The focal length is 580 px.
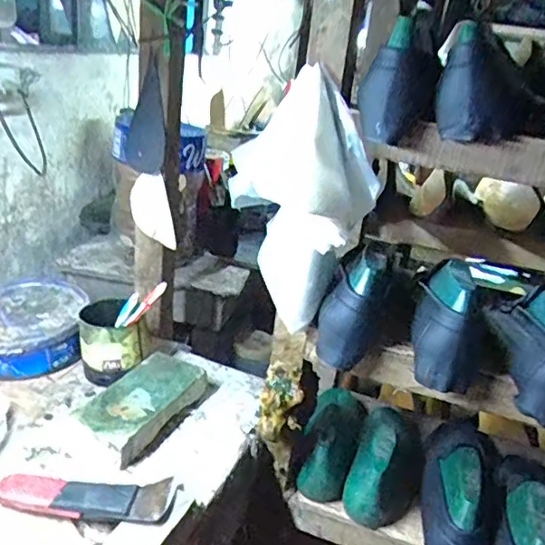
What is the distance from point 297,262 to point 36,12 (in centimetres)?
94.3

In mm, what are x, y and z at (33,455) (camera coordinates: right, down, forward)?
(-278, 213, 670)

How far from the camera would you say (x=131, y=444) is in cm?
65.8

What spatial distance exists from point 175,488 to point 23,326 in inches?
14.04

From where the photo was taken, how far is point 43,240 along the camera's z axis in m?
1.208

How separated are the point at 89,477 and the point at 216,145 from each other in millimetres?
1023

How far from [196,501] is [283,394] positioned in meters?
0.154

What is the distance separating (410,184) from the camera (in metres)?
1.014

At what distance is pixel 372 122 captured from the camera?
561 millimetres

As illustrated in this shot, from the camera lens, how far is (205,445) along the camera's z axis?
0.708m

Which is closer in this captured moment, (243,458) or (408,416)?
(243,458)

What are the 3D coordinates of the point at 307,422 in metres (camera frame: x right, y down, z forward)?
(0.046, 0.196, 0.753)

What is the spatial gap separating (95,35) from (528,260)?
41.70 inches

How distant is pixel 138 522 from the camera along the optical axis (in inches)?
22.24

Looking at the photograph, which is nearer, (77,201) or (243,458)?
(243,458)

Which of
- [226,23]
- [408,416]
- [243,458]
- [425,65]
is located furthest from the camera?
[226,23]

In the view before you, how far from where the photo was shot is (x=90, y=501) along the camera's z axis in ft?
1.907

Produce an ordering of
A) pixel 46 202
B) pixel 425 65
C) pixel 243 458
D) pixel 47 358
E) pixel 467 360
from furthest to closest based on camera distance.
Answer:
1. pixel 46 202
2. pixel 47 358
3. pixel 243 458
4. pixel 467 360
5. pixel 425 65

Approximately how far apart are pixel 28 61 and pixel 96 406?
2.296 ft

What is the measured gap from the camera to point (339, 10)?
1.868 ft

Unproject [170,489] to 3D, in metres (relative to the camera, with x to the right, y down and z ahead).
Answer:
(-0.109, 0.233, 0.619)

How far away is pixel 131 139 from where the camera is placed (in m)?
0.854

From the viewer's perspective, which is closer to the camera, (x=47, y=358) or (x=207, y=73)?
(x=47, y=358)
